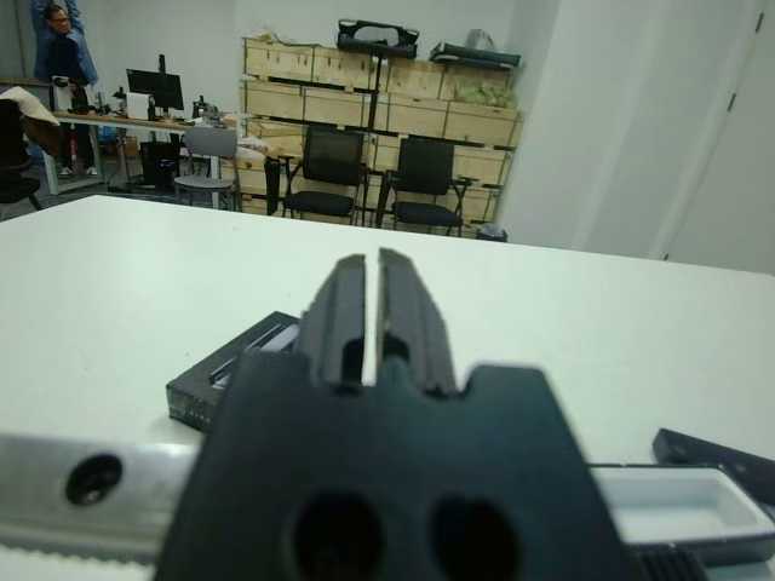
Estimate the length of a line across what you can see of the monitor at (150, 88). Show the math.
Real size ≈ 39.5 cm
Edge pixels: (128, 86), (181, 92)
Apparent size = √((181 - 128)² + (92 - 86)²) = 53 px
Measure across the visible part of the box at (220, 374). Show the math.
Real size ≈ 10.9 cm
Edge pixels: (176, 418), (284, 313)
Apparent size = √((284 - 176)² + (418 - 313)²) = 151 px
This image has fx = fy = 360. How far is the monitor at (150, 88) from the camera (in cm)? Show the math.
Depth = focal length · real size / apparent size = 360 · 39.5 / 53 = 268.3 cm
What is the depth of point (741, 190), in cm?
145.8
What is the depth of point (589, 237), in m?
2.082
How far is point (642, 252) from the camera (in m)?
1.973
